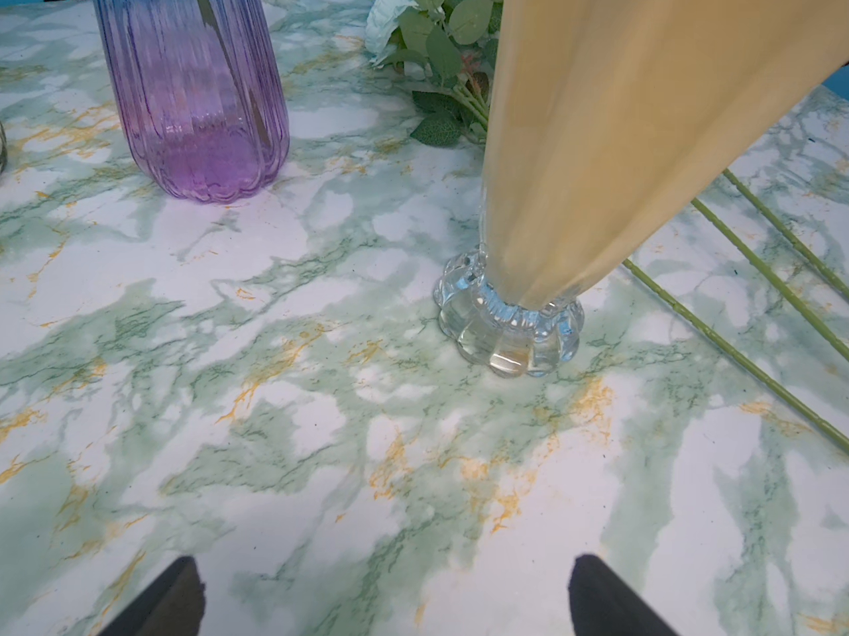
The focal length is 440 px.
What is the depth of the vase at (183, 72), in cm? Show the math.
Physical size: about 9.4 cm
Opposite edges: (113, 88), (272, 52)
Apparent size = sqrt((272 - 113)^2 + (88 - 52)^2) = 163 px
Depth = focal length * physical size / apparent size = 440 * 9.4 / 163 = 25.4 cm
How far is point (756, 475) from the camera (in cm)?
24.2
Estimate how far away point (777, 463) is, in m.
0.248
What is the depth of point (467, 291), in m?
0.273
